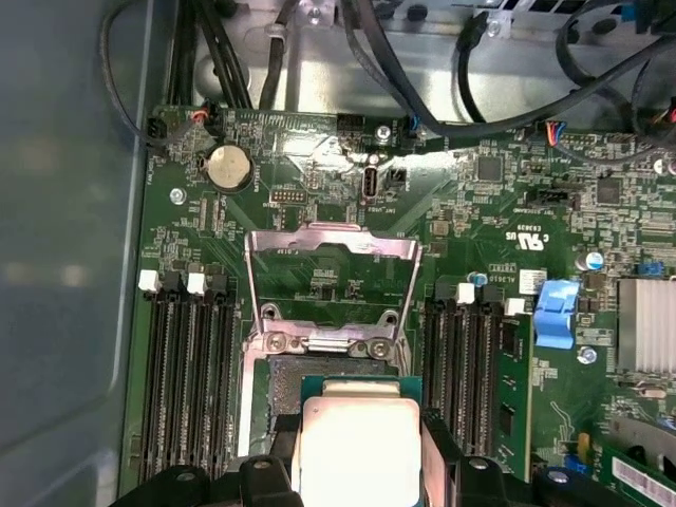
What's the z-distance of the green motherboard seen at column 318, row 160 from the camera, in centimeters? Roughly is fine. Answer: about 20 cm
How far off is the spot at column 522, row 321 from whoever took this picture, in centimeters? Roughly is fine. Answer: about 17 cm
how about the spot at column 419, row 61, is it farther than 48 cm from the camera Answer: no
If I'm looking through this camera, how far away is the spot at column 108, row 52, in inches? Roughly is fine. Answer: about 6 in
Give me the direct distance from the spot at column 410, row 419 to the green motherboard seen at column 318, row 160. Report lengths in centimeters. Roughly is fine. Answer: about 12 cm
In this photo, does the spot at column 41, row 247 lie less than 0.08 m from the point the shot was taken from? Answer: no
